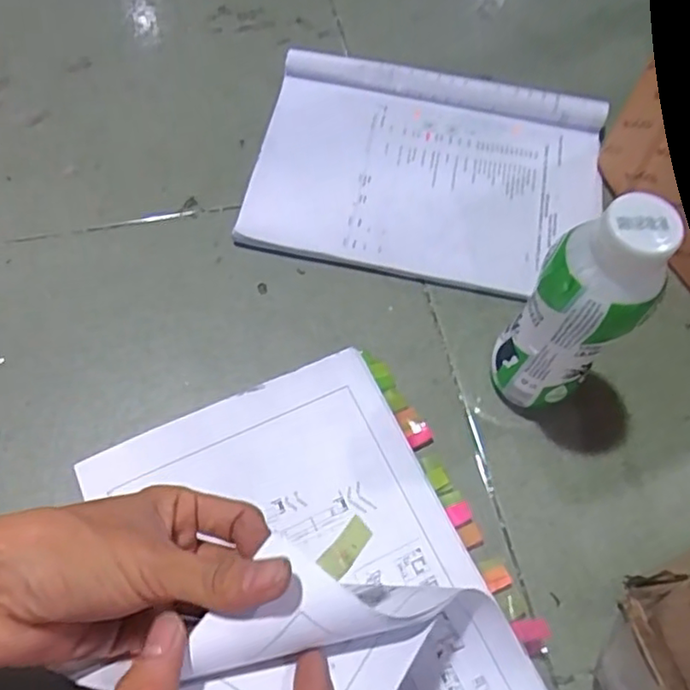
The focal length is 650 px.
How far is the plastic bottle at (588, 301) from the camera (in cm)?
40.5
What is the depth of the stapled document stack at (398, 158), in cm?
56.8
